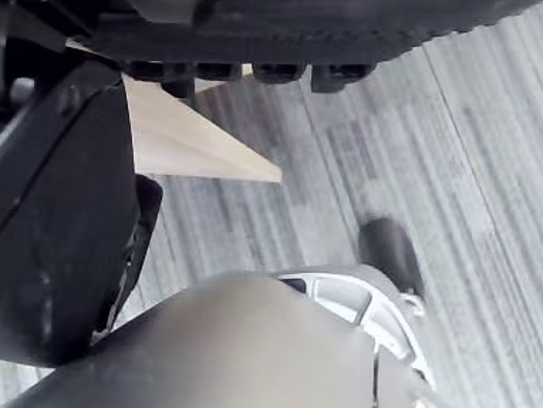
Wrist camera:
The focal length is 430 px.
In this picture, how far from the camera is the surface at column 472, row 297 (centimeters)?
Maybe 60.0 cm.
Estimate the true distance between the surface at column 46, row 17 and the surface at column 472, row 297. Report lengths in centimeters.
Around 63.3 cm, point to point.
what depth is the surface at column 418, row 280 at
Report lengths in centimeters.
Somewhere near 60.6 cm.
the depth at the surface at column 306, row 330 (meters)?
It's roughly 0.119 m from the lens.
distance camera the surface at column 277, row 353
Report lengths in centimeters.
It's about 10.4 cm away.
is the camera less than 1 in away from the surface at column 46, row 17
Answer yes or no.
no
